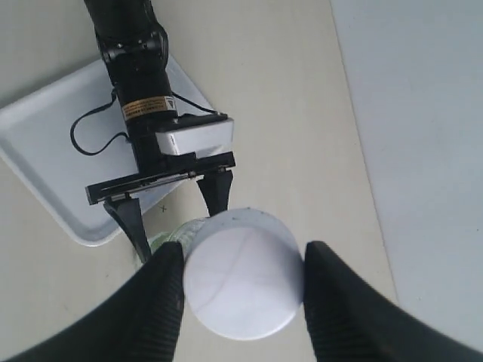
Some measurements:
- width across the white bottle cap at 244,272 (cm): 3
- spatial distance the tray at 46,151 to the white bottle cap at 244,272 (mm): 422
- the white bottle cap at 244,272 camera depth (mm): 102
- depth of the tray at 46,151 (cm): 45
